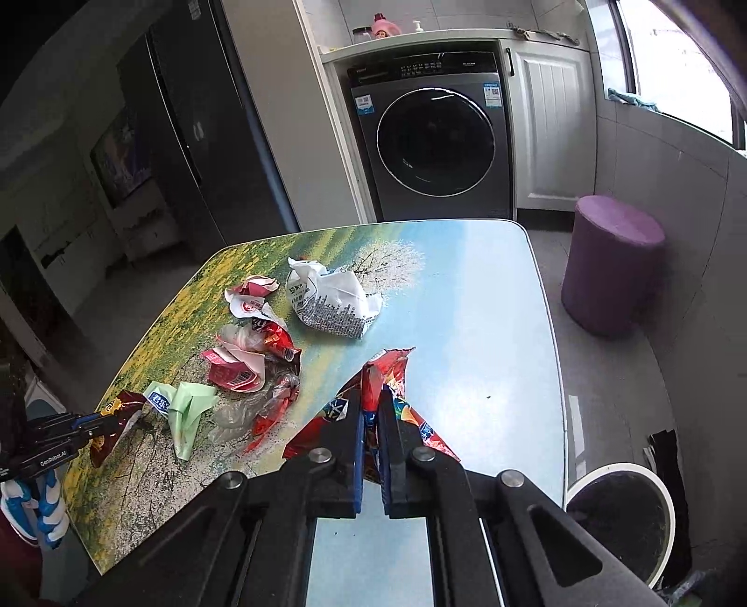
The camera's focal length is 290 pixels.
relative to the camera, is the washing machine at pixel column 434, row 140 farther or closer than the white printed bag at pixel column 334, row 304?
farther

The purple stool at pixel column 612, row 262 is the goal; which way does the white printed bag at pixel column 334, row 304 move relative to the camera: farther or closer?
farther

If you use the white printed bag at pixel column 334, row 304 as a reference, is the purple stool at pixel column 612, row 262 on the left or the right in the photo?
right

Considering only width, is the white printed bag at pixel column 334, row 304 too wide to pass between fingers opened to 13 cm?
nope

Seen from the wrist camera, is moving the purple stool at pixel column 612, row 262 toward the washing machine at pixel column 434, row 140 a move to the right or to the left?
left

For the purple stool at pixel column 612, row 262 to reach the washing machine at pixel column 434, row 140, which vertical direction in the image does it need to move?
up

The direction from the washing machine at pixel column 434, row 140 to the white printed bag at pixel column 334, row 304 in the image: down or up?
down

